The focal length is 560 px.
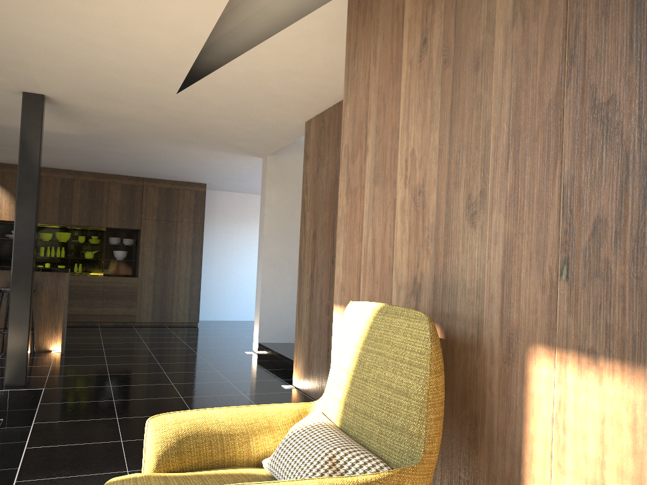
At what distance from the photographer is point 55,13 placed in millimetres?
3440

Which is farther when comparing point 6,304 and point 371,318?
point 6,304

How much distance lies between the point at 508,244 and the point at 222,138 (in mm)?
5458

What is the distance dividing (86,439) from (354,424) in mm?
2595

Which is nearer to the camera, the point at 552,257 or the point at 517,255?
the point at 552,257

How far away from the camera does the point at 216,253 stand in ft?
38.1

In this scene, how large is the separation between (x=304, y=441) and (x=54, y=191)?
920 centimetres

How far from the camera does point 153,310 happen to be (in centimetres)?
1026

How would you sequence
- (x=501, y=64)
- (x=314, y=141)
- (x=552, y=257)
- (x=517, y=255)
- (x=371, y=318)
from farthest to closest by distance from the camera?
1. (x=314, y=141)
2. (x=371, y=318)
3. (x=501, y=64)
4. (x=517, y=255)
5. (x=552, y=257)

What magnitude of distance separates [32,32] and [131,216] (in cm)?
661

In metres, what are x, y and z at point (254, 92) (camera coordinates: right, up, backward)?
(-0.60, 1.36, -4.84)

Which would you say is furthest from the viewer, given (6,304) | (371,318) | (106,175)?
(106,175)

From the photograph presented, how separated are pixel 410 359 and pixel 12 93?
506 centimetres

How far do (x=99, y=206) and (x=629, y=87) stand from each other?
385 inches

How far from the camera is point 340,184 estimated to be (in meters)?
2.88

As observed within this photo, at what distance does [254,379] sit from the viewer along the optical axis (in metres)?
5.87

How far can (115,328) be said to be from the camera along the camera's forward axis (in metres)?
9.61

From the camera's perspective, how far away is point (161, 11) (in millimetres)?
3343

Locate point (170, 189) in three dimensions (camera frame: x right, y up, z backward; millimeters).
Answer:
(-2845, 1134, -10403)

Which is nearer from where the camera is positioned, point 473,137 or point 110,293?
point 473,137

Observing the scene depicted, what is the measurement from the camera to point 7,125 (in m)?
6.54

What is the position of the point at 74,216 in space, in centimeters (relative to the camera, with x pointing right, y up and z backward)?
(-434, 59, -976)

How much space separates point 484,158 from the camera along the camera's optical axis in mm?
1845
